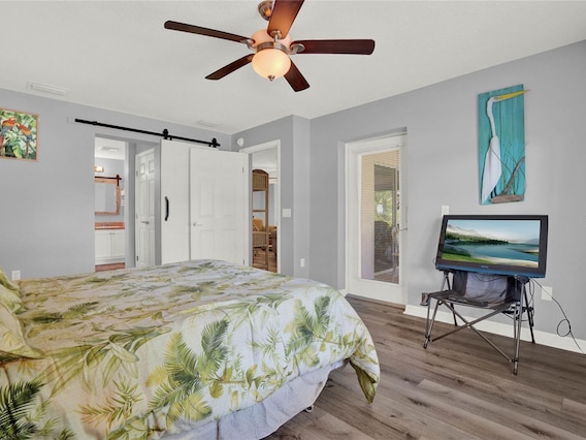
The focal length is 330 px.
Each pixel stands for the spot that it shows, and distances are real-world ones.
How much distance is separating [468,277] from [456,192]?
855mm

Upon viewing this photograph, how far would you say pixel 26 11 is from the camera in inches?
87.2

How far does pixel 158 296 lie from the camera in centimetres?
168

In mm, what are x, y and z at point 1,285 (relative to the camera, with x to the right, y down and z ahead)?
(-1300, 292, 1442)

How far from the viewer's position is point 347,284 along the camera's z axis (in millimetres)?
4460

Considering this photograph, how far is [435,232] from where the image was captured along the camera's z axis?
11.2ft

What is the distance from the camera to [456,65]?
9.92 ft

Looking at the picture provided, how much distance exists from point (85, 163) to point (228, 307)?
3.62 metres

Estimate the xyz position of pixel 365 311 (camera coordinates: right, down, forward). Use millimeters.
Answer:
(831, 1042, 3729)

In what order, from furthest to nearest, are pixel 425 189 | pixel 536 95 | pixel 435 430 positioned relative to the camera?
pixel 425 189 > pixel 536 95 > pixel 435 430

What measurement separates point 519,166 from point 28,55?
438cm

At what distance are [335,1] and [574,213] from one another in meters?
2.46

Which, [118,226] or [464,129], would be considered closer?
[464,129]

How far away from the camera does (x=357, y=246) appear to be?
14.5 feet

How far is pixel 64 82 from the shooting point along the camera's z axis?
334 cm

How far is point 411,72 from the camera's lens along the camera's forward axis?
10.4ft

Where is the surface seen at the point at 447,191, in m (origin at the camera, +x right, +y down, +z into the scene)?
(1.57, -0.29, 3.33)

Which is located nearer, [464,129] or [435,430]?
[435,430]

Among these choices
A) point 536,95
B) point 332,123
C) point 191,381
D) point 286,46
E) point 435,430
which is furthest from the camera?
point 332,123

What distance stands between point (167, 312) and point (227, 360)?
1.08ft

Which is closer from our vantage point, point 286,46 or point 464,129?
point 286,46

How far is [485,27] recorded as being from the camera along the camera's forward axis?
7.92 ft

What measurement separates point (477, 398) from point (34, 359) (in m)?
2.20
